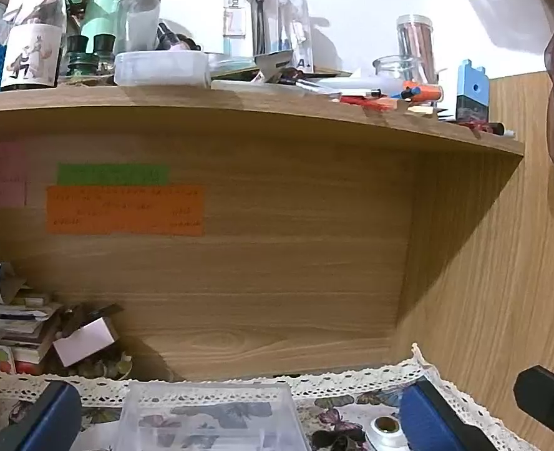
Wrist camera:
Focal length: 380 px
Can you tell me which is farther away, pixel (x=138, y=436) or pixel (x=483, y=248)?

pixel (x=483, y=248)

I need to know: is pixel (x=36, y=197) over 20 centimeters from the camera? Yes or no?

yes

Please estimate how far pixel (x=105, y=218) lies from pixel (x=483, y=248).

Estimated: 47.8 centimeters.

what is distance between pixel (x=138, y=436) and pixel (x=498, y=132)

It's about 50.9 centimeters.

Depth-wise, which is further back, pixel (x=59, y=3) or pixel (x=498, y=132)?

Pixel (x=498, y=132), it's more distant.

